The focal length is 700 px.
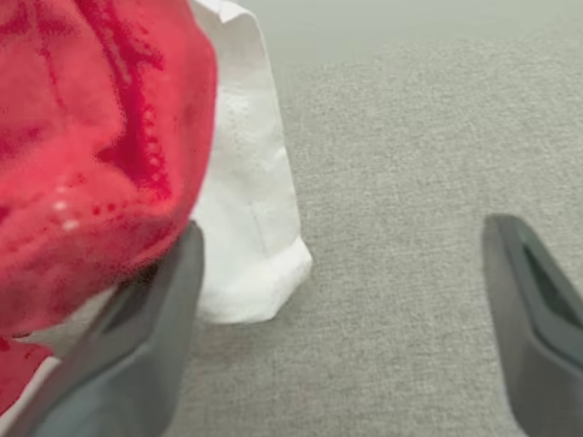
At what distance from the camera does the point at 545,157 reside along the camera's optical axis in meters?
0.310

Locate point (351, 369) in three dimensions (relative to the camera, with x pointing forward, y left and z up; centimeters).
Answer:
(23.5, -2.0, -5.0)

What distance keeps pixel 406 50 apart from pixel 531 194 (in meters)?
0.186

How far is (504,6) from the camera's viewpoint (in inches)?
28.82

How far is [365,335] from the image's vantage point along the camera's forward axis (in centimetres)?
24.5

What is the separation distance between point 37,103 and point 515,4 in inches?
28.23

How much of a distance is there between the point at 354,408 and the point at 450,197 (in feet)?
0.369

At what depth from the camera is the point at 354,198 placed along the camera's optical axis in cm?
30.7

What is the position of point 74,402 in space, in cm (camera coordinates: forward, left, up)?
(7.6, 2.3, -2.0)

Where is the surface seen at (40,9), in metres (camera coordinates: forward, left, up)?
(0.104, 0.038, 0.031)

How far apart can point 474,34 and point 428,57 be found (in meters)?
0.042

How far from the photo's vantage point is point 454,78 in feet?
1.291

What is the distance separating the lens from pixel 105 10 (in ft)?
0.364

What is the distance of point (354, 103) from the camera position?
38.3cm

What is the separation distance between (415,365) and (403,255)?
0.053 meters

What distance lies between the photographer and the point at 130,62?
0.111 m

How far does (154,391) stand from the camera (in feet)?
0.282

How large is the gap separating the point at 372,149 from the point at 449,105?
0.189 ft
